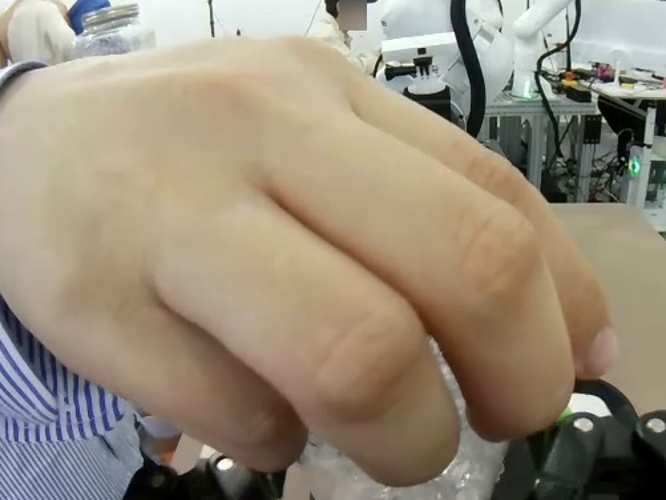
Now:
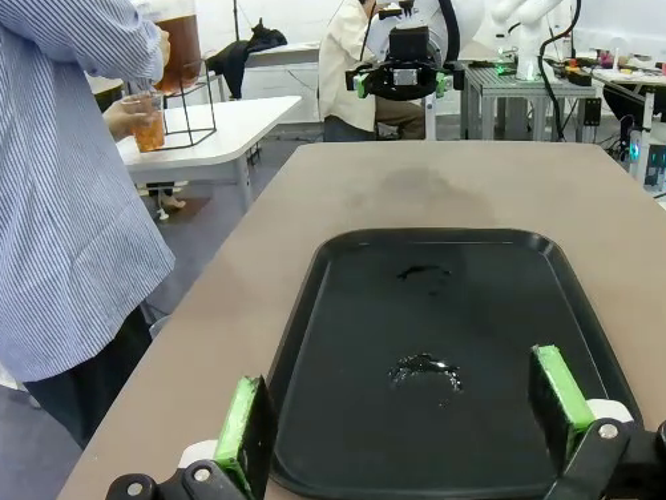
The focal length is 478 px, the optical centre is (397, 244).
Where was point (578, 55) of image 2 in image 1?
[574, 66]
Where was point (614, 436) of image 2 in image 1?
on the gripper
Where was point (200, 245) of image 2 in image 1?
hidden
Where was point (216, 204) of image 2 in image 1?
hidden
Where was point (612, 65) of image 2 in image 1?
[612, 79]
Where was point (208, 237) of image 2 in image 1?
hidden
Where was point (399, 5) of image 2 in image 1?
[413, 63]
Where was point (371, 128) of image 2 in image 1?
hidden
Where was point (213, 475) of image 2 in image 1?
on the gripper
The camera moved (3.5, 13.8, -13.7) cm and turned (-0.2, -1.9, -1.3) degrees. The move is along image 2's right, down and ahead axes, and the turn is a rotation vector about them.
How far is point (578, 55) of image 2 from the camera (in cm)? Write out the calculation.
Match in image 1: (574, 66)
Lens distortion: too large to triangulate
Estimated depth ≈ 263.1 cm
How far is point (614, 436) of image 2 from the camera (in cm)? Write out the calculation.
Match in image 1: it moves with the camera, so can't triangulate
Estimated depth ≈ 9.2 cm
